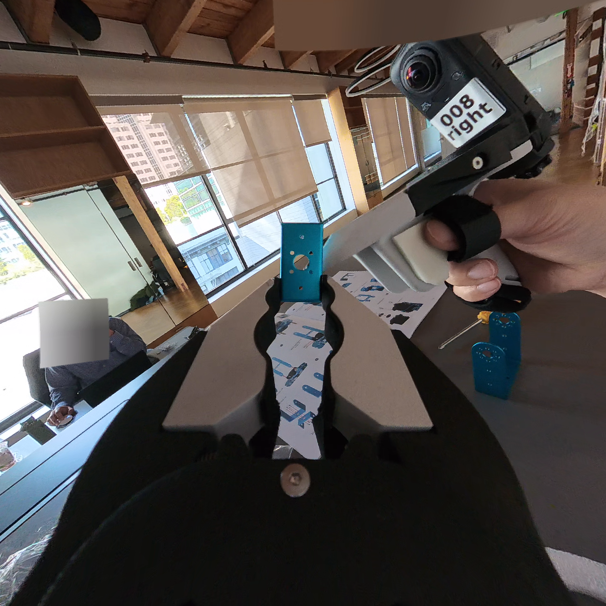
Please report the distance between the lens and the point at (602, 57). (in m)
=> 4.480m
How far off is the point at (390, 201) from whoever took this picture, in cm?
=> 13.2cm
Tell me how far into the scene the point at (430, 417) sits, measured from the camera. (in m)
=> 0.065m
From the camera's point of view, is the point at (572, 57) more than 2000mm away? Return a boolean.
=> True
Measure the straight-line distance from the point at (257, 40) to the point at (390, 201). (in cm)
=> 482.1cm
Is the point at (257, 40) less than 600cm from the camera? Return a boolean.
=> True
